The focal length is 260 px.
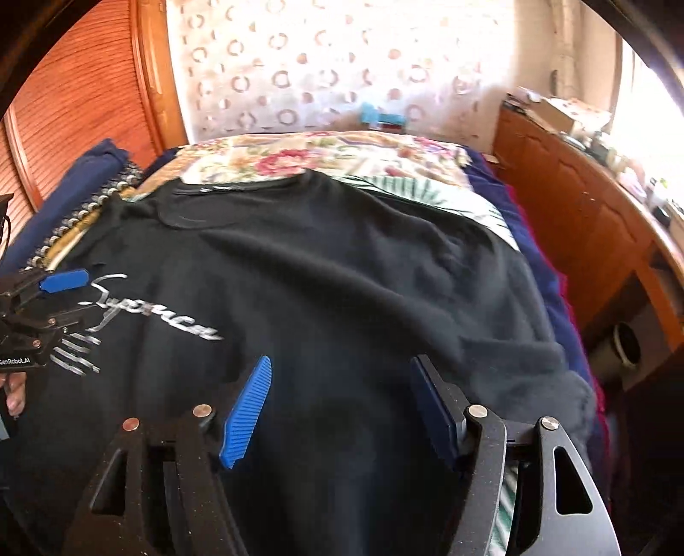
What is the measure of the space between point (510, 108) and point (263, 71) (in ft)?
5.319

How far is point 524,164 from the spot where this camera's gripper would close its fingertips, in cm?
165.2

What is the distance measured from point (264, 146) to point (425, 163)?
49.6cm

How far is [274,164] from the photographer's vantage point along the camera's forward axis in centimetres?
64.1

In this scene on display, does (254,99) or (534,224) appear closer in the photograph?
(534,224)

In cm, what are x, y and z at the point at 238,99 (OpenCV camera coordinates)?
(-71.4, -140.7, 145.8)

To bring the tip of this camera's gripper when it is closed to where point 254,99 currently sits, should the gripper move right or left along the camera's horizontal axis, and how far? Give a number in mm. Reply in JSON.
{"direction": "left", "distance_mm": 594}

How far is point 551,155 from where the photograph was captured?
868 millimetres

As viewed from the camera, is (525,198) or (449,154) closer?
(449,154)

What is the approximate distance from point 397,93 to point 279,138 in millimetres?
1083

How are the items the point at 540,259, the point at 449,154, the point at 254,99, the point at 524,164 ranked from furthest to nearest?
the point at 254,99 → the point at 524,164 → the point at 449,154 → the point at 540,259

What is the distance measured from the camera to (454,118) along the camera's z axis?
136.1 cm

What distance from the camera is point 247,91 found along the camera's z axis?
1.414 meters

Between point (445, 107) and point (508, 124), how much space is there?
427 mm

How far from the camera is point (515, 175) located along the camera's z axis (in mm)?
1253

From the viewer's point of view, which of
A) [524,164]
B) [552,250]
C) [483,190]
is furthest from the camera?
[524,164]

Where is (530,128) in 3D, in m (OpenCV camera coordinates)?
(1.063, -0.931, 0.992)

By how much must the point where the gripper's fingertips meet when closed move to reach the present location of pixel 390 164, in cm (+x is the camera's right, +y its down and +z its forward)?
(12.9, -37.2, 49.5)

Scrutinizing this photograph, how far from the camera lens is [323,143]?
2.415 ft

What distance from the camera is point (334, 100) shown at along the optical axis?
1.437m

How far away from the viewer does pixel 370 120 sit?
1.292 meters

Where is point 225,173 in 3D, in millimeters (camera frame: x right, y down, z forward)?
(-301, -324, 621)

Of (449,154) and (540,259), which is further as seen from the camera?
(449,154)

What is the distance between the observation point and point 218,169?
2.101 ft

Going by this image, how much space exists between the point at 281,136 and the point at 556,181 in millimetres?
1218

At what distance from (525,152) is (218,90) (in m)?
2.068
